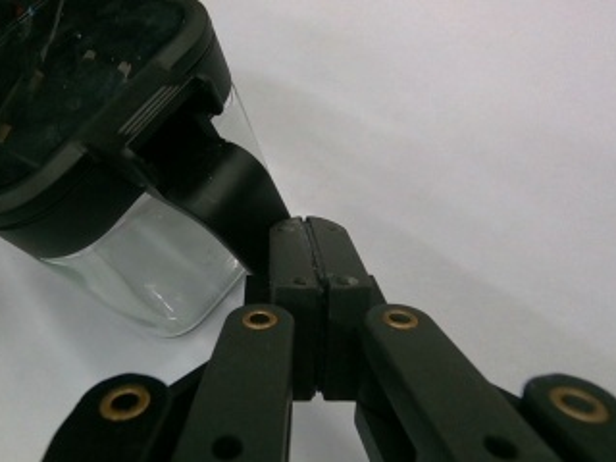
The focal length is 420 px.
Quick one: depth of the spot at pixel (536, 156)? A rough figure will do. Around 16 centimetres.
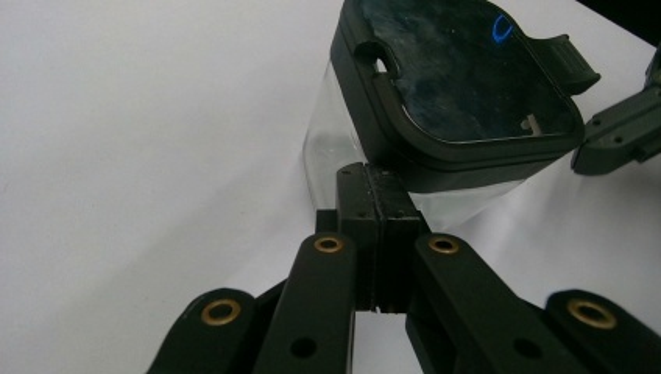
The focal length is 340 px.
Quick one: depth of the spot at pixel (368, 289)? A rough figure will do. Around 8 centimetres.
